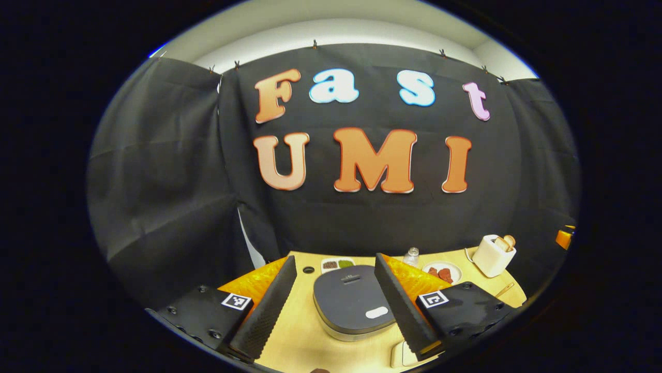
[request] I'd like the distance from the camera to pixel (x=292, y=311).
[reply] 41.5 centimeters
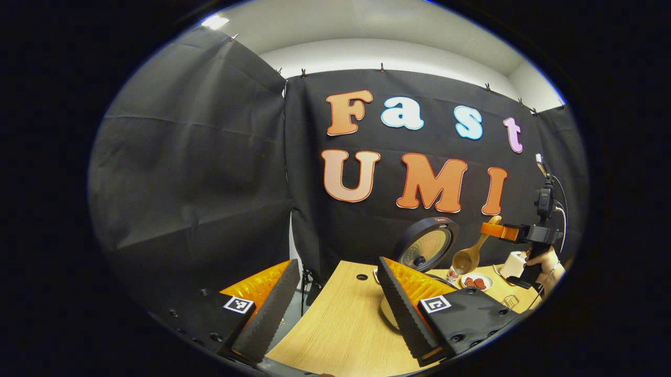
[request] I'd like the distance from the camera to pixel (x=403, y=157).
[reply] 78.3 centimeters
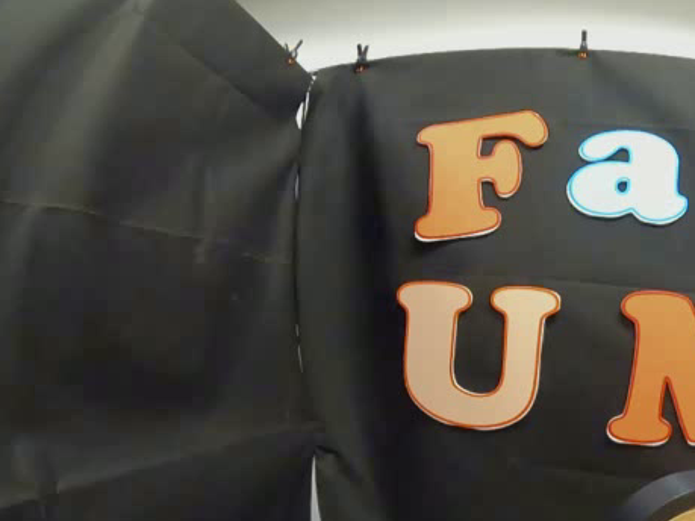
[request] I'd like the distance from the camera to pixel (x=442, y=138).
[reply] 102.4 centimeters
